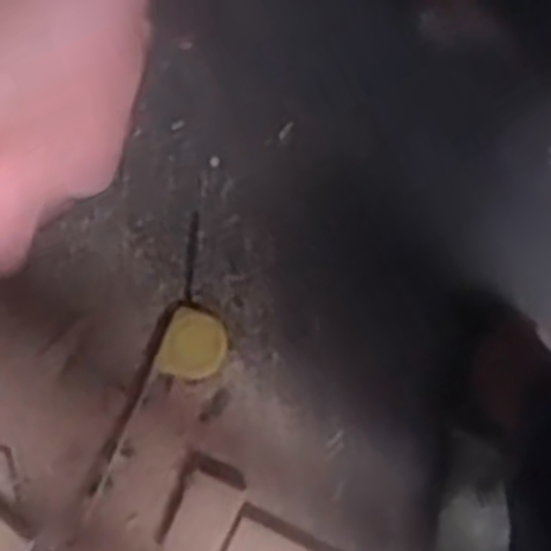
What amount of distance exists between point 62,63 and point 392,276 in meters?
0.617

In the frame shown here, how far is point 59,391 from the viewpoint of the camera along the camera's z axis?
879 mm

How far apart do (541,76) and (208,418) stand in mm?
425

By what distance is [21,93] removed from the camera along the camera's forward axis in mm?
293

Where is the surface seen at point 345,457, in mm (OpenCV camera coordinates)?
(59, 152, 850)

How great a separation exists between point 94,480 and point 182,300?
0.553 ft

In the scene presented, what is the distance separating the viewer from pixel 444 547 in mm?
791

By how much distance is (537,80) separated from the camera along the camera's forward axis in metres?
0.886

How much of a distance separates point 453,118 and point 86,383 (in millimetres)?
404

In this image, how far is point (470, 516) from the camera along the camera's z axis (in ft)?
2.559

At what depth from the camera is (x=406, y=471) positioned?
849mm

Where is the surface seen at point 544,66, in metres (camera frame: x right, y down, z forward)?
(0.244, -0.189, 0.884)

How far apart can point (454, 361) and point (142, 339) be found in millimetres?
275

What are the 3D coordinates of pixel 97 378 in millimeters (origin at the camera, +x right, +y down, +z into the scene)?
(-156, 90, 884)

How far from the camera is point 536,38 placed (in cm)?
88.5

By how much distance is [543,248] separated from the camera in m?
0.877

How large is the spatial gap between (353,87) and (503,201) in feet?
0.562

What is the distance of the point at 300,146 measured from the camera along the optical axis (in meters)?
0.901
